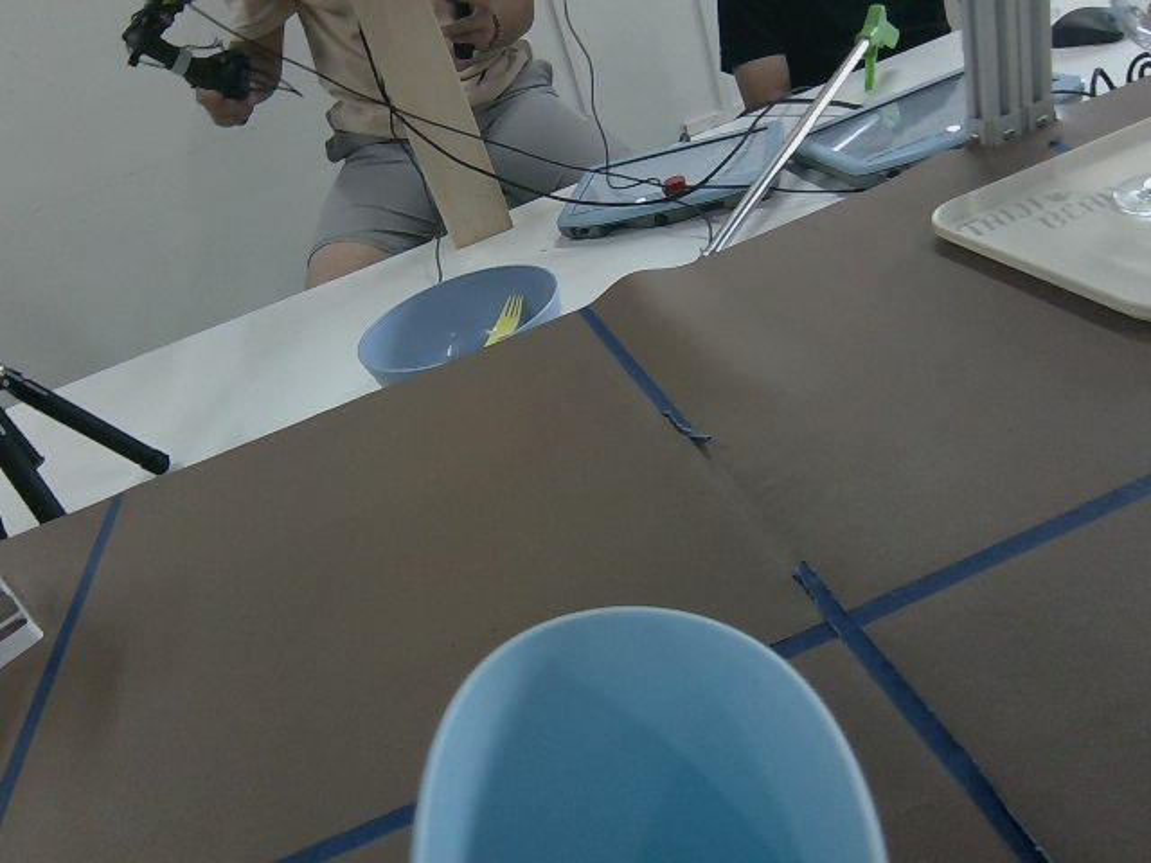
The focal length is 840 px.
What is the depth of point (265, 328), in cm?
119.8
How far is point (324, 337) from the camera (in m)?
1.100
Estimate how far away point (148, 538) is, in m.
0.587
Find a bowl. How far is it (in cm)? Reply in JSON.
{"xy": [441, 324], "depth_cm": 84.5}
